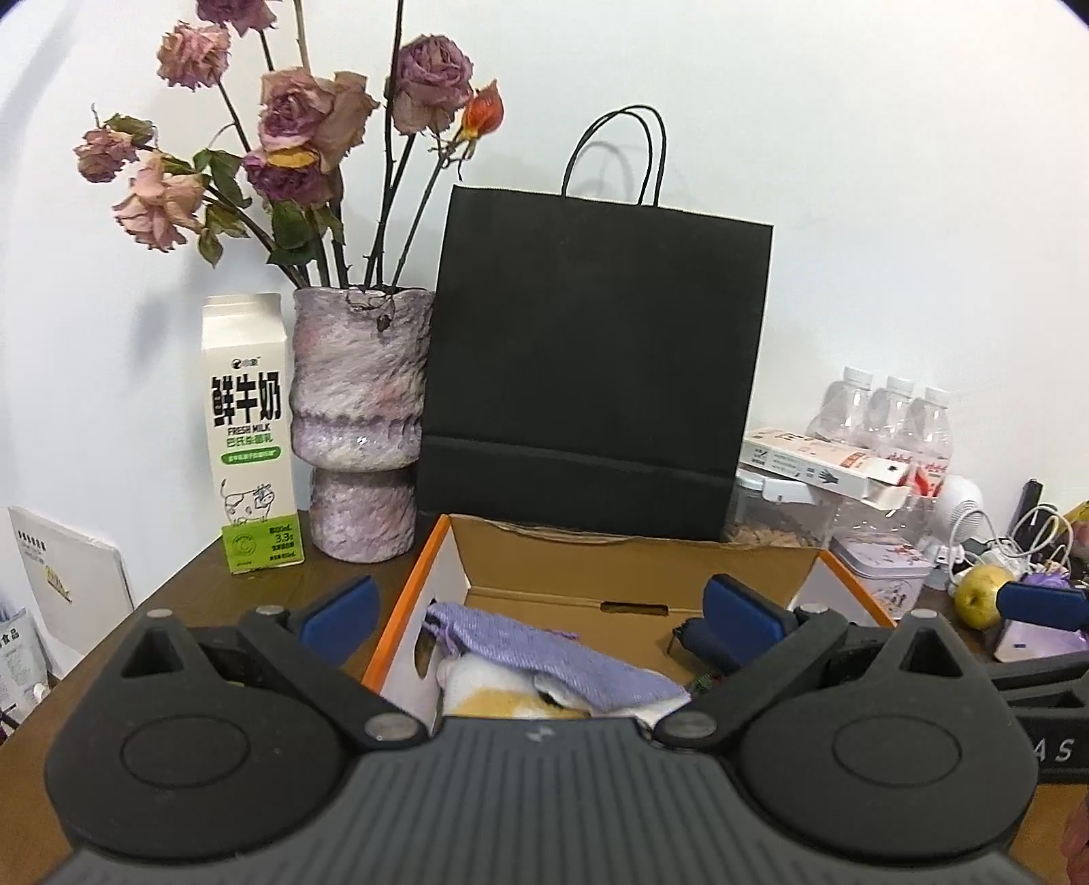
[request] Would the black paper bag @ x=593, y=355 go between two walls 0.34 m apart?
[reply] yes
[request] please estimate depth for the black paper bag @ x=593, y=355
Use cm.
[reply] approx. 37.7 cm
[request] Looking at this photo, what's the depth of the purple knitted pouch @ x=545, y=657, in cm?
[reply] approx. 27.0 cm
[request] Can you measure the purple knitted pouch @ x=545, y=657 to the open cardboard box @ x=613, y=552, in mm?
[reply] approx. 146 mm
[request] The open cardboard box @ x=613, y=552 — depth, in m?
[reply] approx. 0.400 m
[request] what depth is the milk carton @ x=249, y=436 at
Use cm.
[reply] approx. 36.0 cm
